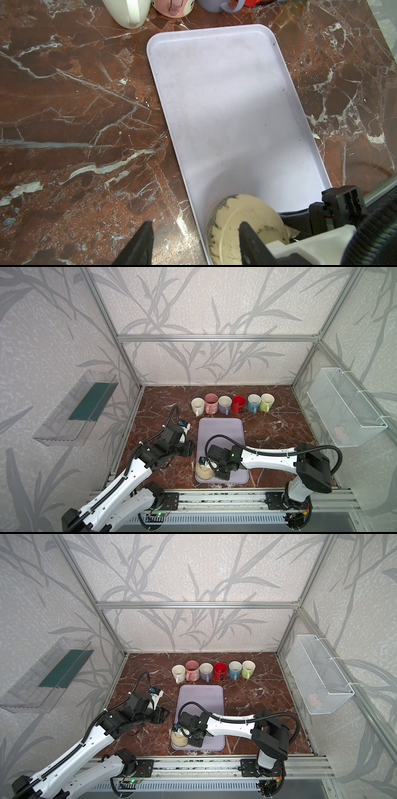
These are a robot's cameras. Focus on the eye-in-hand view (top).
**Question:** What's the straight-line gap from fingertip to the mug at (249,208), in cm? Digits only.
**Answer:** 12

